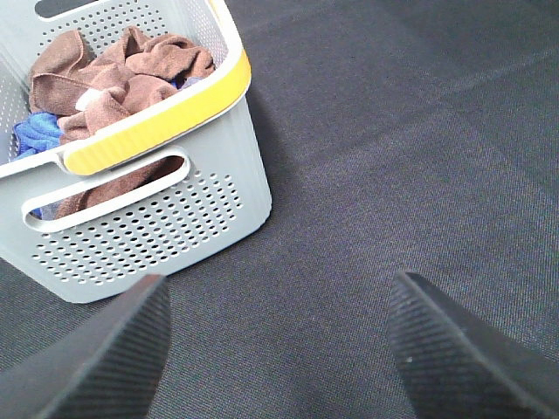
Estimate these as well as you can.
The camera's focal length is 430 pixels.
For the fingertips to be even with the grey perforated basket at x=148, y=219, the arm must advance 223 mm.
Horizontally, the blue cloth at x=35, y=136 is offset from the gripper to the left.
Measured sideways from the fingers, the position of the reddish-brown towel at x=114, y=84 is 178 mm left.
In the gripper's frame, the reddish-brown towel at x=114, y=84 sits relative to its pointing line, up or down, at 11 mm up.
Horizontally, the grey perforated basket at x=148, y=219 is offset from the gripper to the left.
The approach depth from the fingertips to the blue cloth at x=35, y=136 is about 361 mm.
